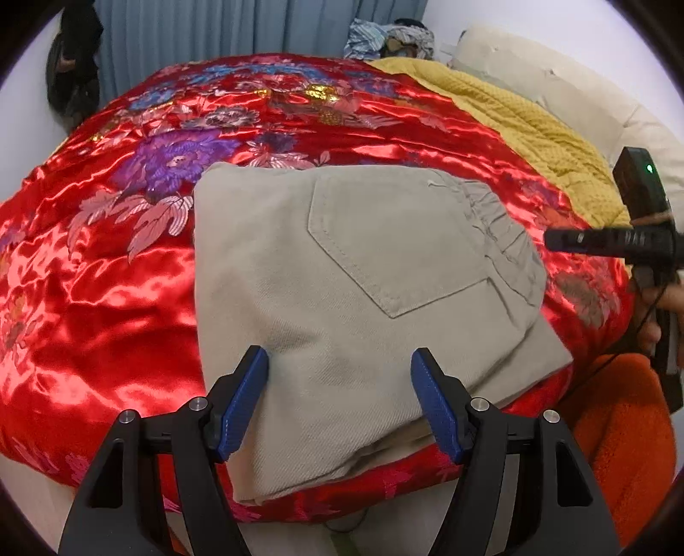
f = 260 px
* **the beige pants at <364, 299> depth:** 14.3 cm
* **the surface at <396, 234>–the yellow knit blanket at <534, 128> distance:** 93.1 cm
